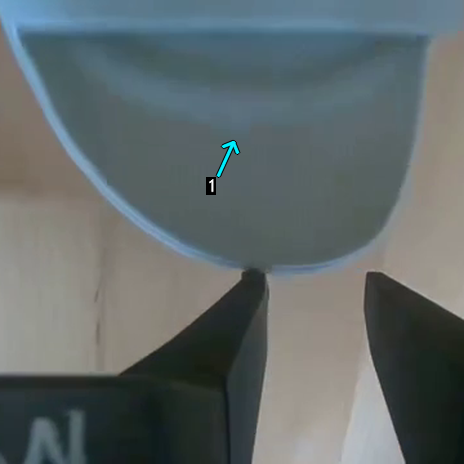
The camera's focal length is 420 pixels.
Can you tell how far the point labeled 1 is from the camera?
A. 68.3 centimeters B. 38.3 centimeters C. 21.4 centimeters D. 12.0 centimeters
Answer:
D. 12.0 centimeters
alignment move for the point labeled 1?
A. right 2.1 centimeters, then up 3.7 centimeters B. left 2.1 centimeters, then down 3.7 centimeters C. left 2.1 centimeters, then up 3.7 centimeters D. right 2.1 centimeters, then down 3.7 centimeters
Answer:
C. left 2.1 centimeters, then up 3.7 centimeters
